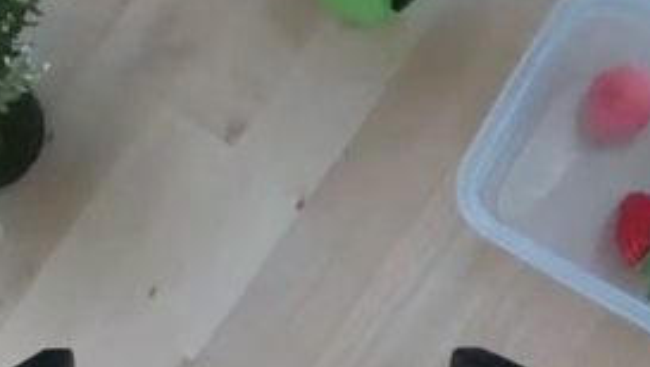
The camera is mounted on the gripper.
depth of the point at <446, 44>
396 millimetres
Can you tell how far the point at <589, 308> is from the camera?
363 millimetres
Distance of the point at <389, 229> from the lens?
376 millimetres
